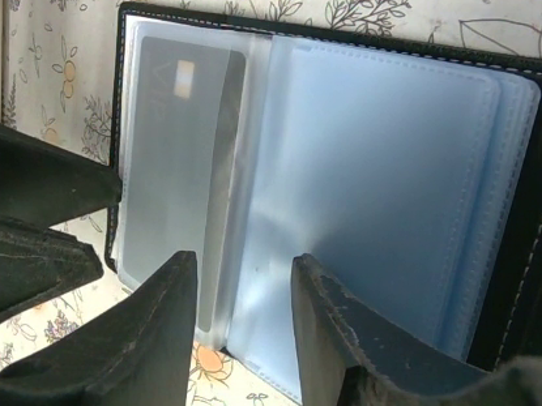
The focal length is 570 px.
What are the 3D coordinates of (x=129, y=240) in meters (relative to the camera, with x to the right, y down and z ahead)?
(-0.054, 0.014, 0.212)

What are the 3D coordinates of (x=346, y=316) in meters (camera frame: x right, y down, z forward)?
(0.013, 0.020, 0.099)

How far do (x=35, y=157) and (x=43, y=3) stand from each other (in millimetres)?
93

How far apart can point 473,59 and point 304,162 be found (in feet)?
0.15

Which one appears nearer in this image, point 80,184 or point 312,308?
point 312,308

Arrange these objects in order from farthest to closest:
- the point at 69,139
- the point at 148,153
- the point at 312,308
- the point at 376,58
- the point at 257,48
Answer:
the point at 69,139 > the point at 148,153 > the point at 257,48 > the point at 376,58 > the point at 312,308

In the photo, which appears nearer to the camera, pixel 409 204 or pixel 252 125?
pixel 409 204

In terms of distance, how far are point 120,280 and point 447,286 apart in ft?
0.46

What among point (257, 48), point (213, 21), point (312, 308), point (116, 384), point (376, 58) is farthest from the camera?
point (213, 21)

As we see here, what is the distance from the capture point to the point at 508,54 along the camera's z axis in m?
0.12

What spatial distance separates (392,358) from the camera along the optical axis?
8.0 cm

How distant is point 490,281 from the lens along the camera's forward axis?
116mm

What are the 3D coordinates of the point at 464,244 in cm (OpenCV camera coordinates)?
(4.0, 0.9, 11.8)

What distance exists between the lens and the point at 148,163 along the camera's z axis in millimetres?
197

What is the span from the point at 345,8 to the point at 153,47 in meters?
0.07

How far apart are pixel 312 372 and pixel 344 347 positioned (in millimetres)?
27

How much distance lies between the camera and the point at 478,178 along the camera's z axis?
0.378 feet

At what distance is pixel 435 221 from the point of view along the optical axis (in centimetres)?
12.2

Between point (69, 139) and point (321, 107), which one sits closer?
point (321, 107)

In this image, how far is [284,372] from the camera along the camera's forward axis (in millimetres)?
161

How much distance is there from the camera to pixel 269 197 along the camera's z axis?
15.7cm

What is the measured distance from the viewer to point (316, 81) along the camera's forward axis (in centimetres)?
14.2

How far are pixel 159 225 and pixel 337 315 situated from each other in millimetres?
111
